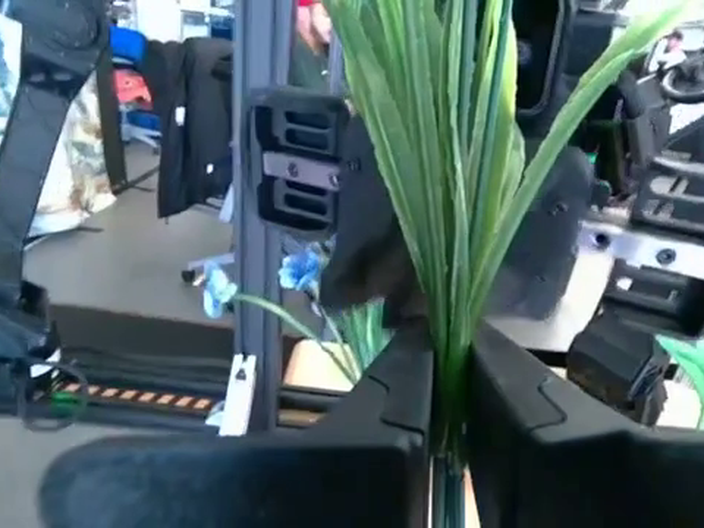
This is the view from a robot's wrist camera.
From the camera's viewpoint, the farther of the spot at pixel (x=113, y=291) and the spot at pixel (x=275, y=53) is the spot at pixel (x=113, y=291).
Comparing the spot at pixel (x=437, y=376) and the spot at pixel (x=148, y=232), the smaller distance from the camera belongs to the spot at pixel (x=437, y=376).
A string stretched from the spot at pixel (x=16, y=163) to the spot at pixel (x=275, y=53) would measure 260 millimeters.
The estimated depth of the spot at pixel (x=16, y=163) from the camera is 437 millimeters.
